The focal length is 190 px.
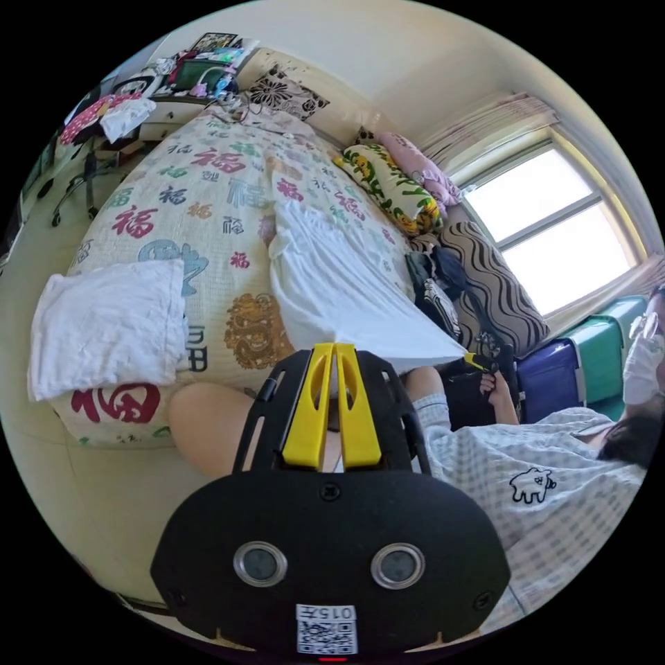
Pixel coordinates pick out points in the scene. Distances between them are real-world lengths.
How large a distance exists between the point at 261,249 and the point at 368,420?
2.072ft

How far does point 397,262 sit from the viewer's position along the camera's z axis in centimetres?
115.0

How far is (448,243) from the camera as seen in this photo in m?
1.387

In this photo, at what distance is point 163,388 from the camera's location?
30.9 centimetres

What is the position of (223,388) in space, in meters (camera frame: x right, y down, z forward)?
(-0.245, 0.109, 0.372)

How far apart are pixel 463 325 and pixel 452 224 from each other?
0.939 meters

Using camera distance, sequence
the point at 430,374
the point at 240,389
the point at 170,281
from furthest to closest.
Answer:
the point at 430,374 > the point at 240,389 > the point at 170,281

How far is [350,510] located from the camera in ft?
0.135

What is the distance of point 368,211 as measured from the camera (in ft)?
3.851

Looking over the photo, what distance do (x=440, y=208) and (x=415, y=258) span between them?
65.3cm

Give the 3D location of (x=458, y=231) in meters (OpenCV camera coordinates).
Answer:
(1.061, -0.928, 1.333)

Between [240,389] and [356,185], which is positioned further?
[356,185]

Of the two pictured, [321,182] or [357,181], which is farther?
[357,181]

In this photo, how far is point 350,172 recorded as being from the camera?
48.65 inches

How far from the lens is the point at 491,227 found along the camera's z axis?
4.428 feet

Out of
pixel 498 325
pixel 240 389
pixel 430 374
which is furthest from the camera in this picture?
pixel 498 325

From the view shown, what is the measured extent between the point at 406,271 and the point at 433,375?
0.736 metres

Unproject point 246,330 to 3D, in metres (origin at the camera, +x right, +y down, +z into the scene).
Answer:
(-0.230, -0.019, 0.465)

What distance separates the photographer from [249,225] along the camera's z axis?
1.799ft

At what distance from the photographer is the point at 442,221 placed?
1429mm

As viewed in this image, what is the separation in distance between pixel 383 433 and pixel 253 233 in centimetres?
68.4

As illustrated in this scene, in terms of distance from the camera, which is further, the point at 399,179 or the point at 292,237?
the point at 399,179

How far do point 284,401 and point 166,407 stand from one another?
1.353 feet
